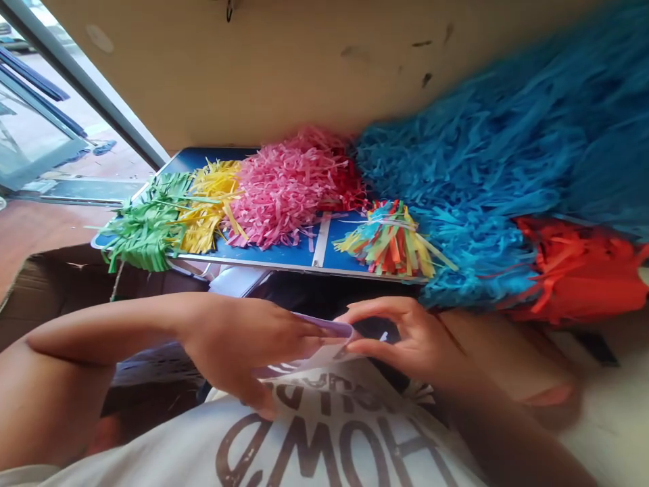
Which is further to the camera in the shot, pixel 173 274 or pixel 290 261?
pixel 173 274

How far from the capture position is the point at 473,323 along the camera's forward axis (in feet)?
2.017

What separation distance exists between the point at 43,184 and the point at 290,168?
2.005 m

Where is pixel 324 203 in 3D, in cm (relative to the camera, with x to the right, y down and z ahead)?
(-0.3, -13.8, 55.2)

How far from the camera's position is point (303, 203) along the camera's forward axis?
512mm

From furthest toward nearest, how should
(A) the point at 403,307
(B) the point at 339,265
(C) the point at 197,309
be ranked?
(B) the point at 339,265 > (A) the point at 403,307 > (C) the point at 197,309

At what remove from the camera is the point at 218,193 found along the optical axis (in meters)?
0.542

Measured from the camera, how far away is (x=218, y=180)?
0.573m

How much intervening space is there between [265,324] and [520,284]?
0.472 metres

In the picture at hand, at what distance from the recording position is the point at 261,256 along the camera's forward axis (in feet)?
1.534

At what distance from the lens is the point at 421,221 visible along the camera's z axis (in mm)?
517

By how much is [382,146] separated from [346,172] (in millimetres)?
132

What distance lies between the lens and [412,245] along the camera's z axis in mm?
435

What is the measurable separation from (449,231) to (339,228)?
22.8cm

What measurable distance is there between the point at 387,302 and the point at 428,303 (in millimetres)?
359

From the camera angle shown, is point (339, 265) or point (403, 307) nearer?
point (403, 307)

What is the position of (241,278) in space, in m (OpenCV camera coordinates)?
(-0.374, 0.206, 0.917)

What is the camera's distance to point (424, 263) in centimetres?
43.1

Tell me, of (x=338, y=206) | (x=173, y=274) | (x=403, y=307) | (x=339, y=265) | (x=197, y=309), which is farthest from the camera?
(x=173, y=274)

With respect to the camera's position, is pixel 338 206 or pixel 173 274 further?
pixel 173 274

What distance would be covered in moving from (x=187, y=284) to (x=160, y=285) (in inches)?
6.13

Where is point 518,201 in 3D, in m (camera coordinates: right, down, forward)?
(0.364, -0.107, 0.456)

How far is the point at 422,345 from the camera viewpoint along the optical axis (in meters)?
0.193
